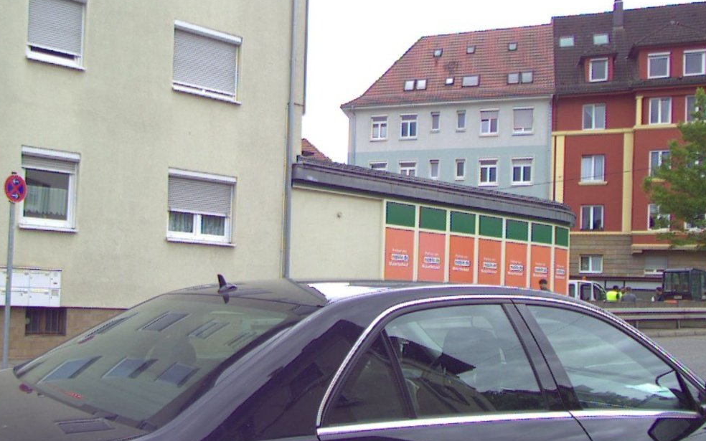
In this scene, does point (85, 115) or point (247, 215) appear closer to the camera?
point (85, 115)

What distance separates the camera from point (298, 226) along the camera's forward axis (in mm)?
16069

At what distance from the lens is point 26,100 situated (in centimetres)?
1190

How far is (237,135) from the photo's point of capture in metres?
15.0

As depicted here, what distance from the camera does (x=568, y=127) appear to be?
51909 mm

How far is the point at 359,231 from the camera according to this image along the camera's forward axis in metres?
17.4

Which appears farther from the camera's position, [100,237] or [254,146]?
[254,146]

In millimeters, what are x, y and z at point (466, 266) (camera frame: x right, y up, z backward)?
(2995, -1209, -19916)

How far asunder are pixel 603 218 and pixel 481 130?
9.84 meters

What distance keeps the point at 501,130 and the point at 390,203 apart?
119ft

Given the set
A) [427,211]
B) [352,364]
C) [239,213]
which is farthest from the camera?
[427,211]

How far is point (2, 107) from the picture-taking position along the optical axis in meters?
11.6

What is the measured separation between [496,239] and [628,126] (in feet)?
110

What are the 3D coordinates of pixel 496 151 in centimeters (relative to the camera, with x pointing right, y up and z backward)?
(977, 457, -5264)

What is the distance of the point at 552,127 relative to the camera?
52.1 metres

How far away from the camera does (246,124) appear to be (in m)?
15.2

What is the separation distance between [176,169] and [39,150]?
282 centimetres

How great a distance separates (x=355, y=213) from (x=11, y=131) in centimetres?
830

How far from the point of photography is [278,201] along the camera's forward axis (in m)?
15.6

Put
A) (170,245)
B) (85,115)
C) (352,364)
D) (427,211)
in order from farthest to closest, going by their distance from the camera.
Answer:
(427,211)
(170,245)
(85,115)
(352,364)

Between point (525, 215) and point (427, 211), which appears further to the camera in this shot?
point (525, 215)

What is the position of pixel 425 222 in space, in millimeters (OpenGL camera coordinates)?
(1809, -72, -18891)

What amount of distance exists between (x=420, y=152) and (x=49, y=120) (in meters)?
42.8
